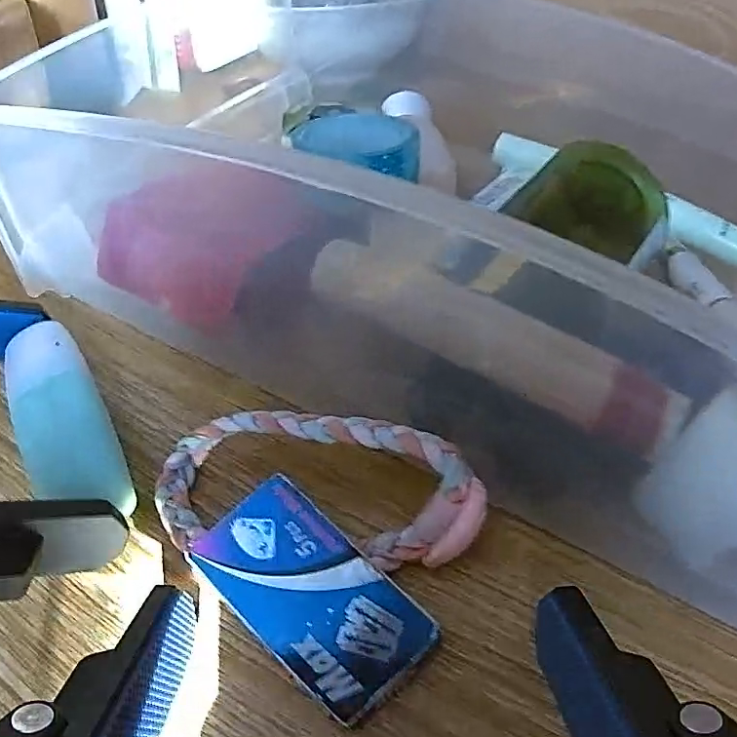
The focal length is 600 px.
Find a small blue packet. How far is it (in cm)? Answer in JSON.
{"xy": [337, 625], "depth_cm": 11.2}
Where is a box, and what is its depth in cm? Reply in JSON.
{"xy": [608, 409], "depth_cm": 9.3}
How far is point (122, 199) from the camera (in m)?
0.120
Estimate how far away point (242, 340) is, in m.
0.144
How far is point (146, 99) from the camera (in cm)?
18.2
